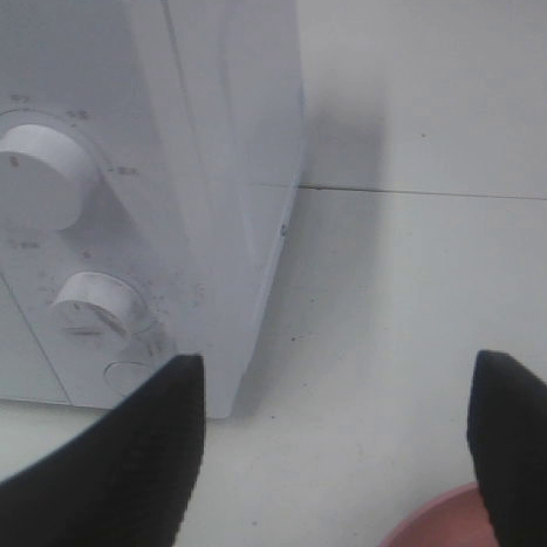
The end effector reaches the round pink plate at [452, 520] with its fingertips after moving 57 mm right, 151 mm down and 113 mm forward.
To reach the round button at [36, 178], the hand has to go left.
